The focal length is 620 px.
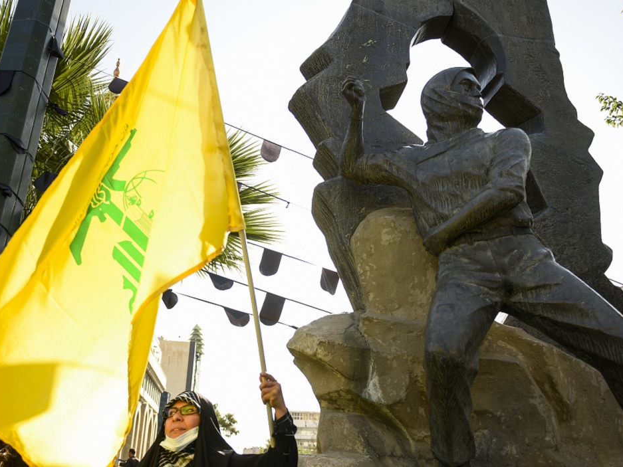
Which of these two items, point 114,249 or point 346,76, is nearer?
point 114,249

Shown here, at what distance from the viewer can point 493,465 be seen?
2.74 m

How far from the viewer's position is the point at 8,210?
307cm

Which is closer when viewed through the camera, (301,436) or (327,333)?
(327,333)

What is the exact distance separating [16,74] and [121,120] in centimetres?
100

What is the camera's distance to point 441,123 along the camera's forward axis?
125 inches

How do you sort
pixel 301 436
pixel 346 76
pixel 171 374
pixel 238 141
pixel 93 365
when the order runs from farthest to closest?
pixel 171 374
pixel 301 436
pixel 238 141
pixel 346 76
pixel 93 365

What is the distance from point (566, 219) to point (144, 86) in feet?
8.59

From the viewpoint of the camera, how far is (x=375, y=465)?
2.58 meters

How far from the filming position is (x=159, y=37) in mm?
2824

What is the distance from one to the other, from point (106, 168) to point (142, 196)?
0.25m

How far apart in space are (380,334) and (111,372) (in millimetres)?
1265

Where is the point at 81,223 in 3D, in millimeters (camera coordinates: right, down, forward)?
(-921, -40, 2472)

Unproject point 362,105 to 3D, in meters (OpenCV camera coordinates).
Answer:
(0.25, -0.63, 3.07)

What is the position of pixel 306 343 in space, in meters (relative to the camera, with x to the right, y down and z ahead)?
(-0.03, 0.52, 2.96)

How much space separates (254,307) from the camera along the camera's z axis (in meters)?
2.19

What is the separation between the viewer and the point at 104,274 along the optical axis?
7.79ft

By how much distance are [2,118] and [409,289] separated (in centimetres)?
225

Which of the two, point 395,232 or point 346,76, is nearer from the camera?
point 395,232

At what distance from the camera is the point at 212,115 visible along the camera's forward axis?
8.44 feet

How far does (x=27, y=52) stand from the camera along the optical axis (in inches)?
133

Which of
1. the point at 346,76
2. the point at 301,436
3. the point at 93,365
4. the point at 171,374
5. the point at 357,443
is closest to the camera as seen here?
the point at 93,365

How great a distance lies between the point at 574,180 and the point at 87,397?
10.4 ft
